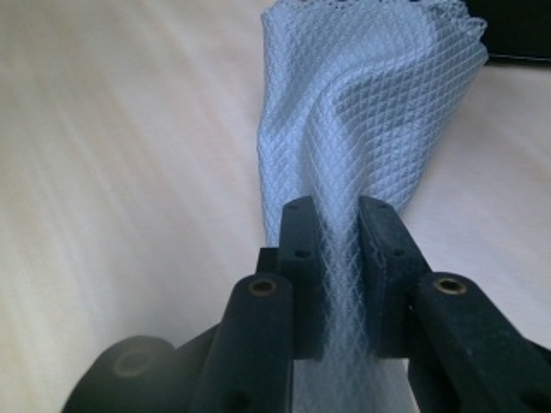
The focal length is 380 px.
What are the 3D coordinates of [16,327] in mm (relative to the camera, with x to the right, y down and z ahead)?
(-103, 49, 157)

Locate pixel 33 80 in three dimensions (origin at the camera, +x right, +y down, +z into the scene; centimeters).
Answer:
(-12.4, -6.5, 20.0)

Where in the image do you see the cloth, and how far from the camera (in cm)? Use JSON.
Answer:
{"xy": [369, 121], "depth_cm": 9.4}

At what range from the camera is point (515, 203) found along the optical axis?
129 mm

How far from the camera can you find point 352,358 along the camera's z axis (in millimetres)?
78

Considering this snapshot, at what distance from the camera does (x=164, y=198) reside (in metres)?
0.16

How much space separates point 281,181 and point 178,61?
0.11m

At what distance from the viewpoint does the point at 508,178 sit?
13.3 centimetres

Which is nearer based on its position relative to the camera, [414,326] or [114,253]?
[414,326]

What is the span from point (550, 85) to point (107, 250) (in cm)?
19.1

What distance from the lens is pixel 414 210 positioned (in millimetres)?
137

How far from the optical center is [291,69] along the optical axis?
0.334 feet

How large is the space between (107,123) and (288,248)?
0.14 meters

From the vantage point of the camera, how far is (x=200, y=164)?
162 millimetres

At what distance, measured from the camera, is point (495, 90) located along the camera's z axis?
0.14 metres

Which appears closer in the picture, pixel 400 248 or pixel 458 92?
pixel 400 248

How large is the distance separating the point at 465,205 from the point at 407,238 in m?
0.07

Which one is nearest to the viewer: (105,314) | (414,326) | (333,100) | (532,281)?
(414,326)
